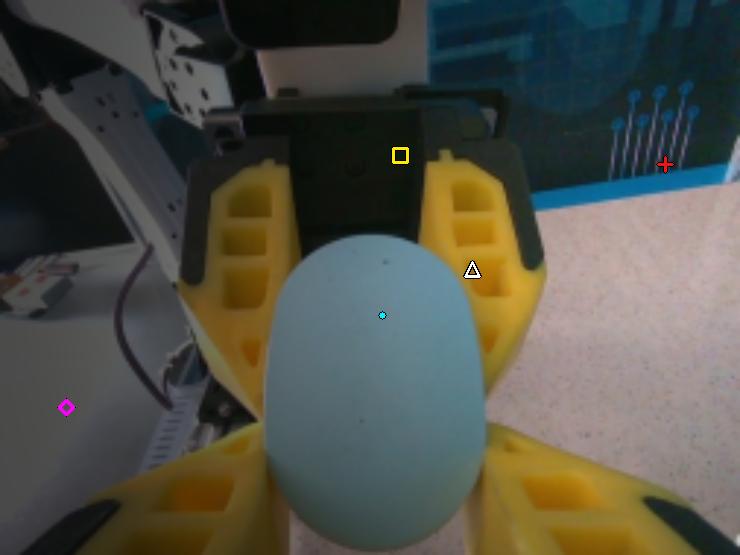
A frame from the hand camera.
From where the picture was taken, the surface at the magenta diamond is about 21.8 in away.
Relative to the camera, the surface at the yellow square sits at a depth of 5.5 in.
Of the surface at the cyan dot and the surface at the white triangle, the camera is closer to the surface at the cyan dot.
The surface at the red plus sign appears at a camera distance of 29.4 in.
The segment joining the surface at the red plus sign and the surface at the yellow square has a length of 31.0 in.
